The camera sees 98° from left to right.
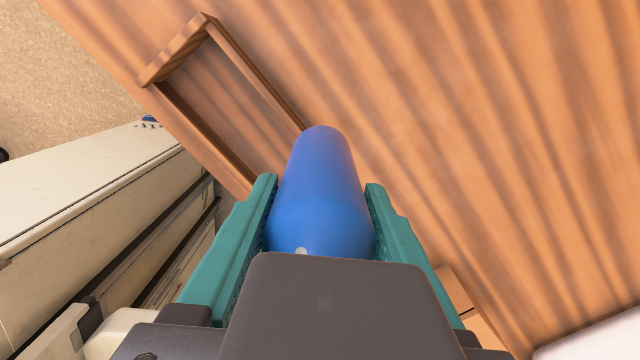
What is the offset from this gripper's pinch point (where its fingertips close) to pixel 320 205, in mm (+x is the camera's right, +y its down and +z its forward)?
(0, 4, -58)

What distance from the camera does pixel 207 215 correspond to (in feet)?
3.149

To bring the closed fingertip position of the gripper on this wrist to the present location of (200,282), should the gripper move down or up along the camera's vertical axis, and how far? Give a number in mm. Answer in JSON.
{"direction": "down", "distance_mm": 24}

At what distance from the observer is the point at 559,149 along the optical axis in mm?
391

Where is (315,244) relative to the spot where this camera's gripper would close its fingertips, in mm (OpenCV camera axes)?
(-2, 17, -68)

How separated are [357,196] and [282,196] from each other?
35 mm

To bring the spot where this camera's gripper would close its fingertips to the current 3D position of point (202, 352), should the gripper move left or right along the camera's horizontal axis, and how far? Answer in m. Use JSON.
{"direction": "left", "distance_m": 0.023}

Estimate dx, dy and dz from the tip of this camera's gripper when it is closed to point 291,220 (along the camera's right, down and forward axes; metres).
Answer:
(-0.012, 0.009, -0.059)

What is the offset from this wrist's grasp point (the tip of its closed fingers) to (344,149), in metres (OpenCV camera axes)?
(0.017, -0.028, 0.026)

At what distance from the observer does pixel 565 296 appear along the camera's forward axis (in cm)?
49.6

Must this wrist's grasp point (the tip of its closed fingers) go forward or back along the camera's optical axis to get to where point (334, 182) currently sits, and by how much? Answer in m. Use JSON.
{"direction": "back", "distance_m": 0.038}

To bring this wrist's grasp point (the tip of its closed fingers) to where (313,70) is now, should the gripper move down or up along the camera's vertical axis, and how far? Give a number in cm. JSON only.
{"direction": "up", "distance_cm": 14.5}

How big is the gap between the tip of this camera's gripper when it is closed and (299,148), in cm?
4.0

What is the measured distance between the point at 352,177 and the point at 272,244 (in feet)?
0.200

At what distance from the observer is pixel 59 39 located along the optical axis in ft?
3.398

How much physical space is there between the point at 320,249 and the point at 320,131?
13.4cm

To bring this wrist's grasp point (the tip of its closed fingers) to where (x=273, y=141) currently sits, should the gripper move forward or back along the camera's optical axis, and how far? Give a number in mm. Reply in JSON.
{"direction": "forward", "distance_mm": 209}

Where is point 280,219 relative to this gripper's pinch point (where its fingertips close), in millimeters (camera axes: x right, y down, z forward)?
(-16, 9, -56)

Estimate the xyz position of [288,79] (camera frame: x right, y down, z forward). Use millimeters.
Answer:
(-40, -129, 358)

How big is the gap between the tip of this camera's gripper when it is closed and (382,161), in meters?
0.251
